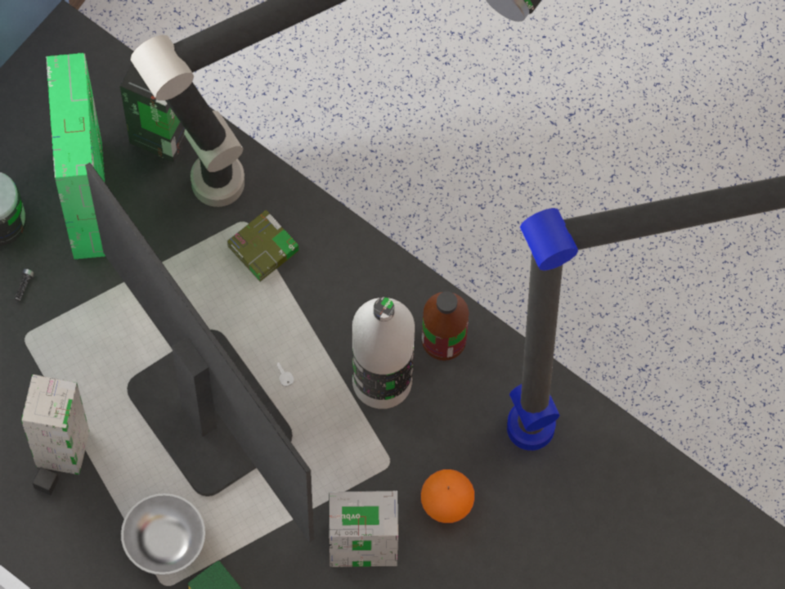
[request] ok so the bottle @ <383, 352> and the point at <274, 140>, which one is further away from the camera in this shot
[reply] the point at <274, 140>
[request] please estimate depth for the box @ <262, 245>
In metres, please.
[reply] about 4.65 meters
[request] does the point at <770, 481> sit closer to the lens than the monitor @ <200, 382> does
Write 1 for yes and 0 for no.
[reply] 0
